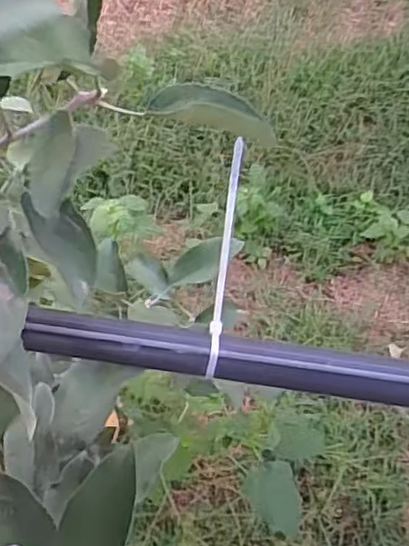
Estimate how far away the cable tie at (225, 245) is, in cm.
30.7
